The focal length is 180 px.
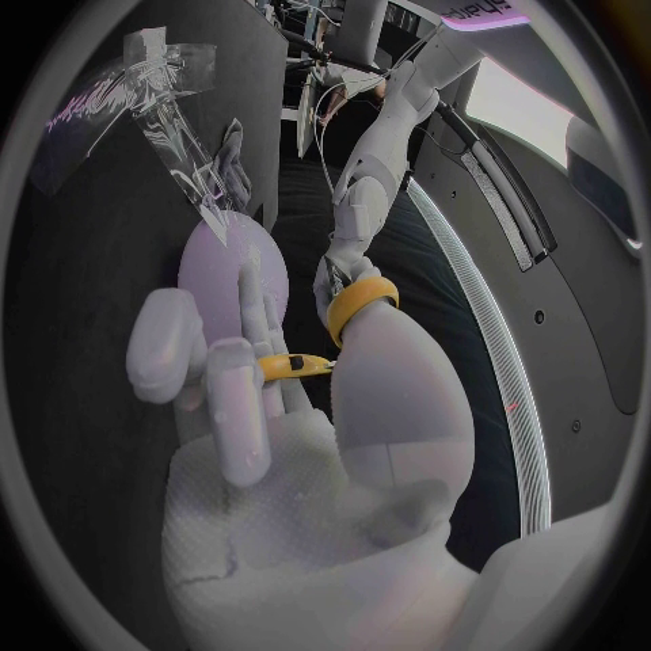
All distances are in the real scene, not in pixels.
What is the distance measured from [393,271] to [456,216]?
3.501 ft

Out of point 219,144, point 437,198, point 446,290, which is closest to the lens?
point 219,144

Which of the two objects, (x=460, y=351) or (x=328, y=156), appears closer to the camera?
(x=460, y=351)

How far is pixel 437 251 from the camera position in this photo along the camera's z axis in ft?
5.424

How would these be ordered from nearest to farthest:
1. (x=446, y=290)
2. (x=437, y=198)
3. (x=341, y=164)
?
1. (x=446, y=290)
2. (x=437, y=198)
3. (x=341, y=164)

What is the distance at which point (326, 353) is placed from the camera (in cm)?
83.0

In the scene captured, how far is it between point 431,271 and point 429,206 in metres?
1.030

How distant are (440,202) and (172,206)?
2.452 metres

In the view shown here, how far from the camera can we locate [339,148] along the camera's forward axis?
7.027ft

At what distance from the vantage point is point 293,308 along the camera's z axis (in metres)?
0.930

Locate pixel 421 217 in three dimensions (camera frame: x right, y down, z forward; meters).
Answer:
(1.302, -1.109, 2.016)

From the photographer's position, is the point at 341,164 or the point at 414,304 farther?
the point at 341,164

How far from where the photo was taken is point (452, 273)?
60.11 inches

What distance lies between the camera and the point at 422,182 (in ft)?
6.656

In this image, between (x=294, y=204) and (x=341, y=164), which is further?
(x=341, y=164)

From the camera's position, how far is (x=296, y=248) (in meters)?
1.166

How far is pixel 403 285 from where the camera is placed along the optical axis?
48.82 inches

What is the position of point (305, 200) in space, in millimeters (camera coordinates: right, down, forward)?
(-137, -933, 1565)

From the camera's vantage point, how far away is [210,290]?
0.174 metres

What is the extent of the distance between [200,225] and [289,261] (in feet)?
3.085

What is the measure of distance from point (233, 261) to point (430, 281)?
61.86 inches

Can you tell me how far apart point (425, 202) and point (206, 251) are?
2650 mm

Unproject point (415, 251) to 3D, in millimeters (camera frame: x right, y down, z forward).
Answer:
(889, -546, 1529)
